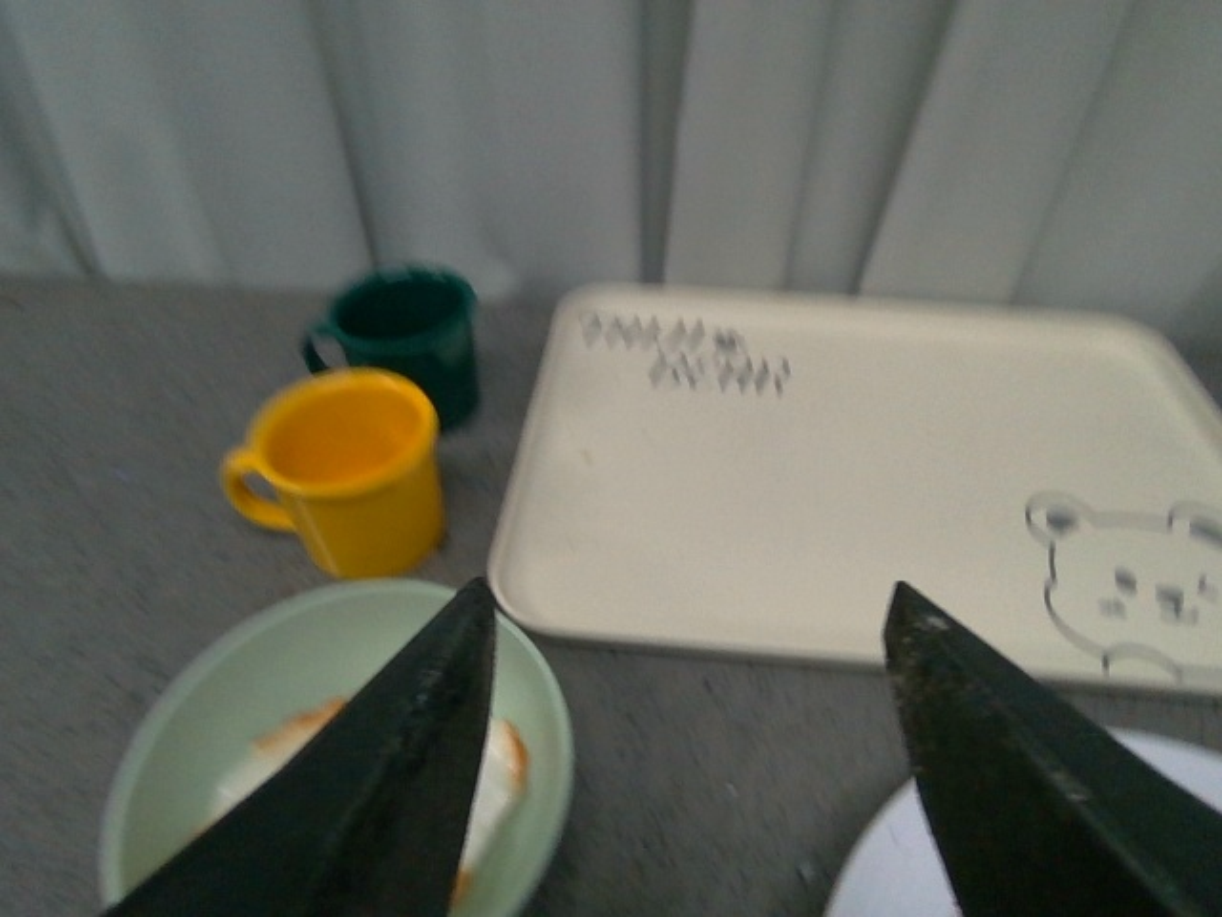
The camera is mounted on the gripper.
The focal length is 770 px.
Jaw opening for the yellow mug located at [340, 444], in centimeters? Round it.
10cm

